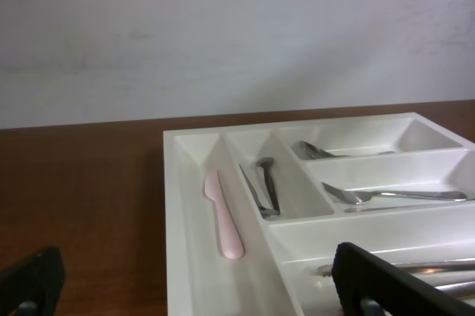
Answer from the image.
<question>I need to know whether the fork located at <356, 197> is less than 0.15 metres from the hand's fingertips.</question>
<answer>No</answer>
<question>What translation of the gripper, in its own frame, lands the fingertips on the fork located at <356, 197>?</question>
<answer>0.205 metres to the right / 0.138 metres down / 0.241 metres forward</answer>
